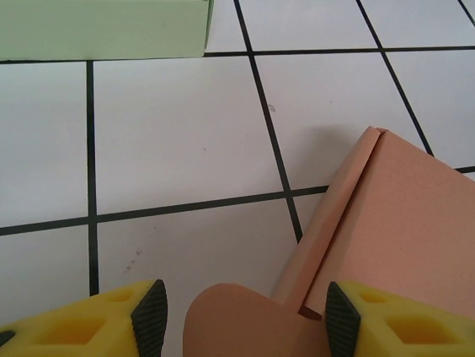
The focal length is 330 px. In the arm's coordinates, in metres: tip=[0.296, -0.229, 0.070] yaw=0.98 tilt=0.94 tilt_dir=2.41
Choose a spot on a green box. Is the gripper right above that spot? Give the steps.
Green box: pixel (33, 14)
Where the gripper would land: (218, 313)
Gap right in the image ≈ -0.102 m
Gap up in the image ≈ 0.135 m
Image right, in the arm's axes = (cos(yaw), sin(yaw)) = (cos(0.98), sin(0.98)) = (0.557, 0.830)
Image up, in the arm's axes = (-sin(yaw), cos(yaw)) = (-0.830, 0.557)
Move = gap right × image right + gap up × image up = -0.102 × (0.557, 0.830) + 0.135 × (-0.830, 0.557) = (-0.169, -0.009) m
Goal = tip + move = (0.296, -0.229) + (-0.169, -0.009) = (0.127, -0.238) m
Distance to move = √((-0.169)² + (-0.009)²) = 0.169 m
Lined up (within 0.02 m)? 0.169 ≥ 0.02, so no
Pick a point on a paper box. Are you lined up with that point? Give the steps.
Paper box: pixel (401, 225)
Where the gripper would land: (218, 313)
Gap right in the image ≈ 0.068 m
Gap up in the image ≈ 0.031 m
Image right, in the arm's axes = (cos(yaw), sin(yaw)) = (cos(0.98), sin(0.98)) = (0.557, 0.830)
Image up, in the arm's axes = (-sin(yaw), cos(yaw)) = (-0.830, 0.557)
Move = gap right × image right + gap up × image up = 0.068 × (0.557, 0.830) + 0.031 × (-0.830, 0.557) = (0.012, 0.074) m
Goal = tip + move = (0.296, -0.229) + (0.012, 0.074) = (0.308, -0.155) m
Distance to move = √(0.012² + 0.074²) = 0.075 m
Lined up (within 0.02 m)? 0.075 ≥ 0.02, so no
